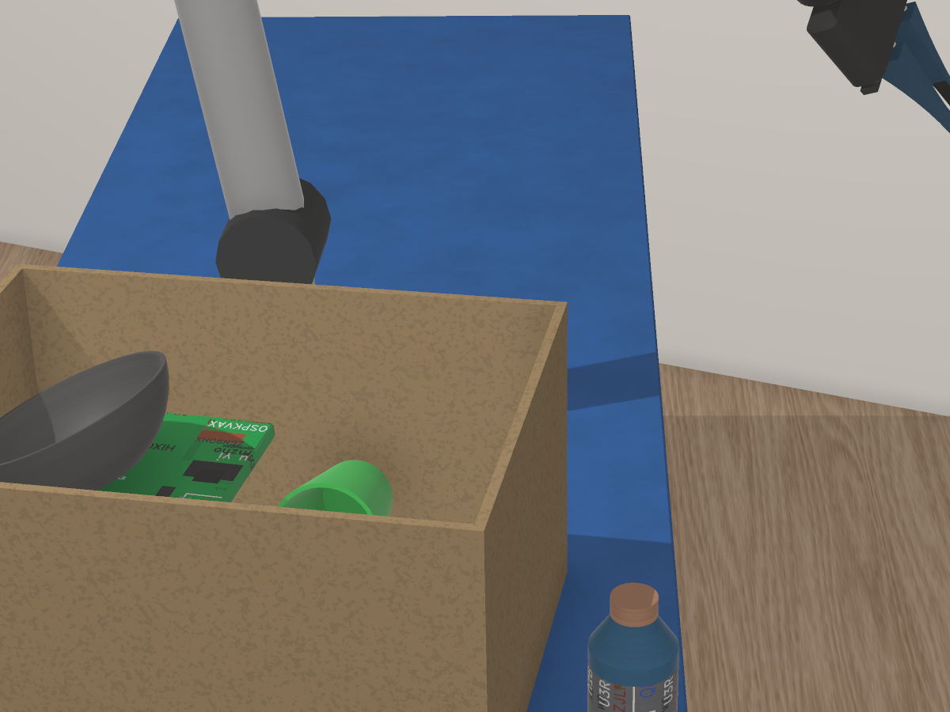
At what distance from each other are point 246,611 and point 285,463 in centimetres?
30.9

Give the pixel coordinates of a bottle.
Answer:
(632,656)

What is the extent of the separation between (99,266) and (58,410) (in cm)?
58.9

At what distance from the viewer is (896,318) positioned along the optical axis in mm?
3686

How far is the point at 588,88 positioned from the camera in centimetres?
249.0

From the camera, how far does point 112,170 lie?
2.30 meters

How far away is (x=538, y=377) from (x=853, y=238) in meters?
2.34

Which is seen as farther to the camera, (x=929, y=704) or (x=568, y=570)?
(x=929, y=704)

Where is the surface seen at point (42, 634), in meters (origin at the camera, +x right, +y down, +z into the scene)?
(-0.264, 0.170, 1.331)

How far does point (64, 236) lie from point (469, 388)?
2.96 meters

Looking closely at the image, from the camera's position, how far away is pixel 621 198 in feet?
7.24

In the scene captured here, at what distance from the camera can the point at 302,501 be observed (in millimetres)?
1528

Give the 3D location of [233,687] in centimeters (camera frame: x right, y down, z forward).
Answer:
(-14.6, 20.1, 132.1)

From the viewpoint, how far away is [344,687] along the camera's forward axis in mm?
1304

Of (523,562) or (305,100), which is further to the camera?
(305,100)

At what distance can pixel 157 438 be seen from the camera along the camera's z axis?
1519 millimetres

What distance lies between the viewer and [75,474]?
1395mm

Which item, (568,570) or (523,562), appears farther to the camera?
(568,570)
